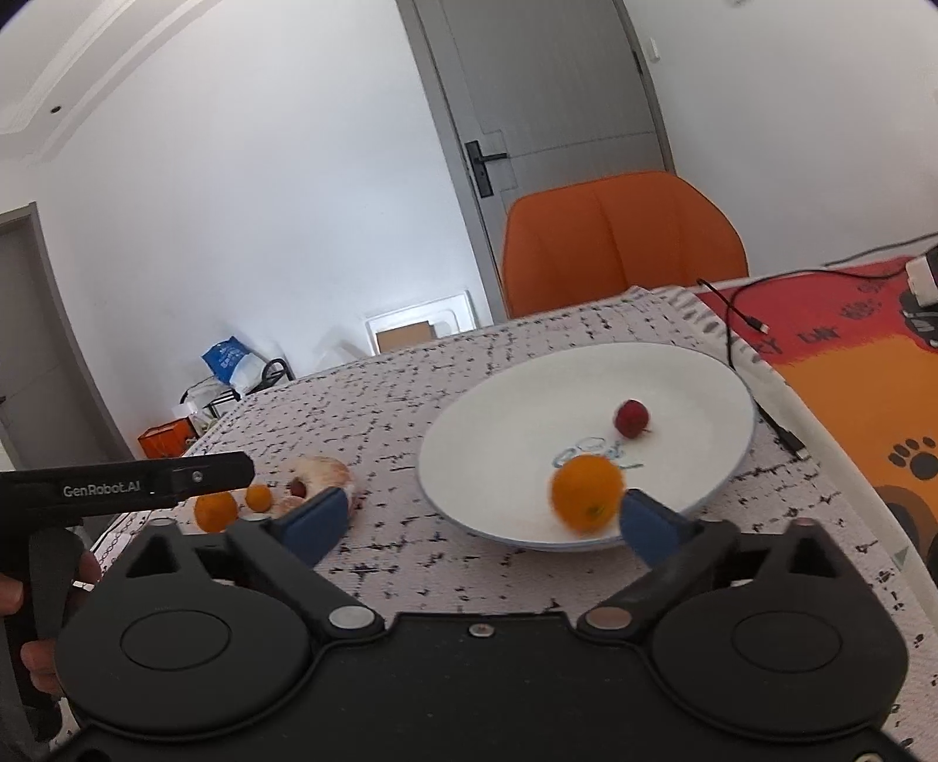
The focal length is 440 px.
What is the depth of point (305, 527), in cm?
10.1
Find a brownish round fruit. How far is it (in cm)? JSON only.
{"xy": [258, 496], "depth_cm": 32.6}
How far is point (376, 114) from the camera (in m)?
1.497
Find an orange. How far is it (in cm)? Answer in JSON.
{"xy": [216, 512], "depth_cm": 30.0}
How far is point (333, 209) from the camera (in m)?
1.687
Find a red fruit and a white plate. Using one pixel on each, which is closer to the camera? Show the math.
Red fruit: at (633, 416), depth: about 26.8 cm
White plate: at (493, 451), depth: about 30.1 cm
Depths: 26.8 < 30.1
Closer: red fruit
